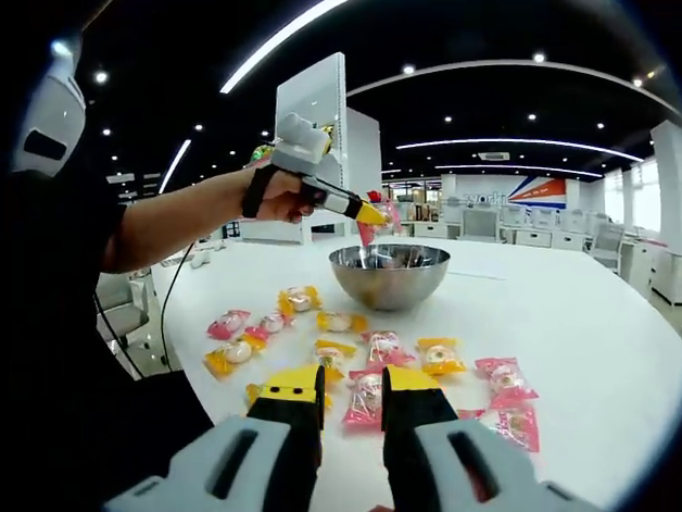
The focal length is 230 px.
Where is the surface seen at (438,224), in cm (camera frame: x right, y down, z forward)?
(106.7, -34.9, 235.2)

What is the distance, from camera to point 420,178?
18.224 feet

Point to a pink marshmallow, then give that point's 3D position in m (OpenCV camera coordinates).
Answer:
(365,400), at (0.019, 0.119, 0.161)

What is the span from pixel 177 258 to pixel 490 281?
1.325m

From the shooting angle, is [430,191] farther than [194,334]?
Yes

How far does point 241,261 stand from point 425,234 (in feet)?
7.042

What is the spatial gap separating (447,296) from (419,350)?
191mm

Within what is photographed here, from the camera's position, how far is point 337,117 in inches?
49.47

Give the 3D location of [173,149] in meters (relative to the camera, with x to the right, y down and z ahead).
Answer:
(-3.844, -2.398, 3.743)

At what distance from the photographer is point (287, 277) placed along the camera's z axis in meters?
0.582

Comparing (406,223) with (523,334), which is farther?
(406,223)

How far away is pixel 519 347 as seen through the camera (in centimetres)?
20.4

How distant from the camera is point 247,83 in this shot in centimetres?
235.2

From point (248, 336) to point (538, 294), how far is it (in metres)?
0.528

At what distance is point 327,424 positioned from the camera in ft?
0.493

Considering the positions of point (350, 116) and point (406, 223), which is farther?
point (350, 116)

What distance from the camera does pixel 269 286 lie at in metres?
0.515

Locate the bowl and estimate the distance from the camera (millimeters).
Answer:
[388, 279], 288 millimeters

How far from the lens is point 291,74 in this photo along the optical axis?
7.690 ft
